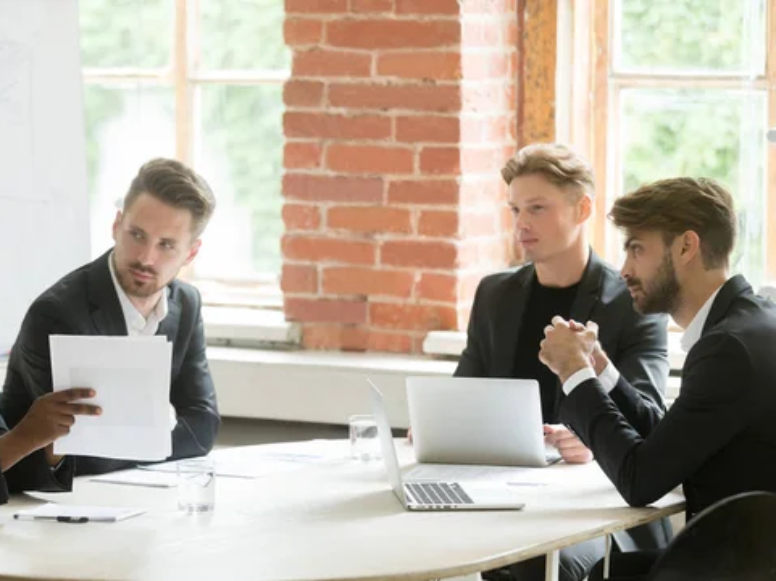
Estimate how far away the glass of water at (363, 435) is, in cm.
564.0
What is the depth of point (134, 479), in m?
5.269
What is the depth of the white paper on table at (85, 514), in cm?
464.1
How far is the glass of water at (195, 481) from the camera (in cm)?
471.9
